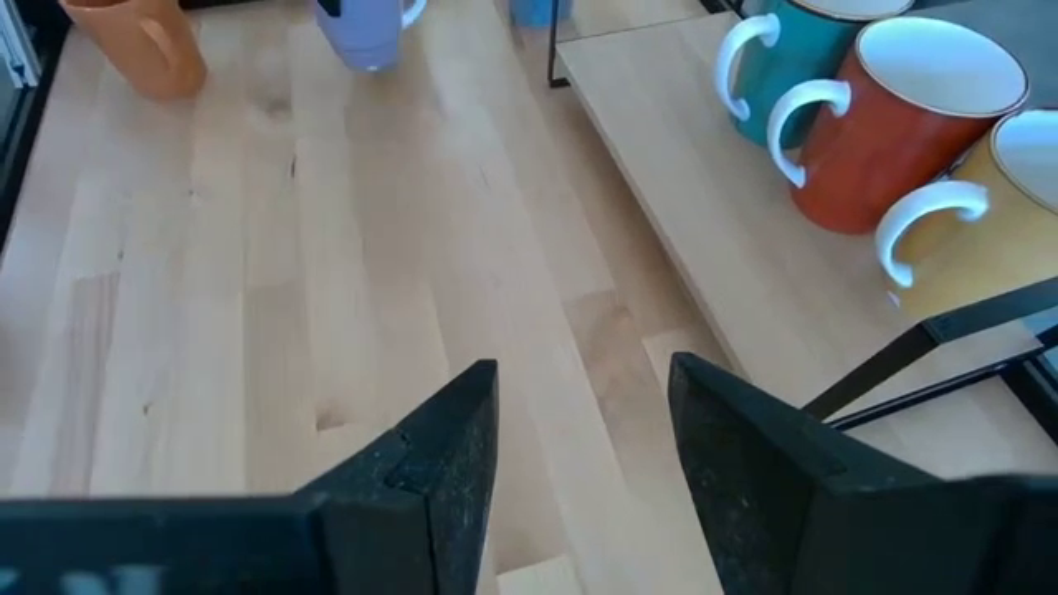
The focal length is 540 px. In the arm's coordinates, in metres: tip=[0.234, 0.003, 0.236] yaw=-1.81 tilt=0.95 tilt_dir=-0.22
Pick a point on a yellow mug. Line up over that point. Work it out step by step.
Yellow mug: at (967, 232)
Where the gripper would land: (554, 567)
Gap right in the image ≈ 0.231 m
Gap up in the image ≈ 0.153 m
Image right, in the arm's axes = (cos(yaw), sin(yaw)) = (cos(-1.81), sin(-1.81)) = (-0.237, -0.972)
Image up, in the arm's axes = (-sin(yaw), cos(yaw)) = (0.972, -0.237)
Move = gap right * image right + gap up * image up = 0.231 * (-0.237, -0.972) + 0.153 * (0.972, -0.237) = (0.094, -0.261) m
Target = tip + move = (0.234, 0.003) + (0.094, -0.261) = (0.328, -0.258) m
Length of the move = sqrt(0.094^2 + (-0.261)^2) = 0.277 m
Lined up to begin with (within 0.02 m)? 0.277 >= 0.02, so no
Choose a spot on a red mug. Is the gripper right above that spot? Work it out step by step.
Red mug: at (931, 81)
Where the gripper would land: (554, 567)
Gap right in the image ≈ 0.220 m
Gap up in the image ≈ 0.233 m
Image right, in the arm's axes = (cos(yaw), sin(yaw)) = (cos(-1.81), sin(-1.81)) = (-0.237, -0.972)
Image up, in the arm's axes = (-sin(yaw), cos(yaw)) = (0.972, -0.237)
Move = gap right * image right + gap up * image up = 0.220 * (-0.237, -0.972) + 0.233 * (0.972, -0.237) = (0.174, -0.269) m
Target = tip + move = (0.234, 0.003) + (0.174, -0.269) = (0.408, -0.266) m
Length of the move = sqrt(0.174^2 + (-0.269)^2) = 0.320 m
Lined up (within 0.02 m)? 0.320 >= 0.02, so no
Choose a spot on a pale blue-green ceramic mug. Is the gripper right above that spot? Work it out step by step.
Pale blue-green ceramic mug: at (795, 40)
Where the gripper would land: (554, 567)
Gap right in the image ≈ 0.166 m
Gap up in the image ≈ 0.300 m
Image right, in the arm's axes = (cos(yaw), sin(yaw)) = (cos(-1.81), sin(-1.81)) = (-0.237, -0.972)
Image up, in the arm's axes = (-sin(yaw), cos(yaw)) = (0.972, -0.237)
Move = gap right * image right + gap up * image up = 0.166 * (-0.237, -0.972) + 0.300 * (0.972, -0.237) = (0.252, -0.232) m
Target = tip + move = (0.234, 0.003) + (0.252, -0.232) = (0.486, -0.229) m
Length of the move = sqrt(0.252^2 + (-0.232)^2) = 0.343 m
Lined up (within 0.02 m)? 0.343 >= 0.02, so no
